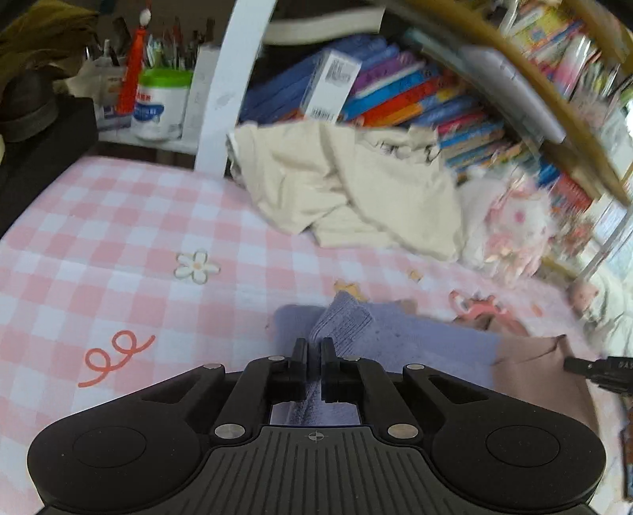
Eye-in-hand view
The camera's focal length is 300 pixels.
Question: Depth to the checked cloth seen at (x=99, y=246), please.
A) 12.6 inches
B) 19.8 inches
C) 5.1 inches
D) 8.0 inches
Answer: D) 8.0 inches

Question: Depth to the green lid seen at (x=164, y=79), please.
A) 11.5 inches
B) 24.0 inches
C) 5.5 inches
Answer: A) 11.5 inches

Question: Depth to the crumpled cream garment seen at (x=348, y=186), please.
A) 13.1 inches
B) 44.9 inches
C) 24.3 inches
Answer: A) 13.1 inches

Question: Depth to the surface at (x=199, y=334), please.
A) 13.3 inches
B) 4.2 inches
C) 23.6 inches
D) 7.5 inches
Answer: D) 7.5 inches

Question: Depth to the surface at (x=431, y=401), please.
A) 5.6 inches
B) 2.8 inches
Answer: B) 2.8 inches

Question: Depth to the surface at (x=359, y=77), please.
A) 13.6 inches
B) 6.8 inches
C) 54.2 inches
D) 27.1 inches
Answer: A) 13.6 inches

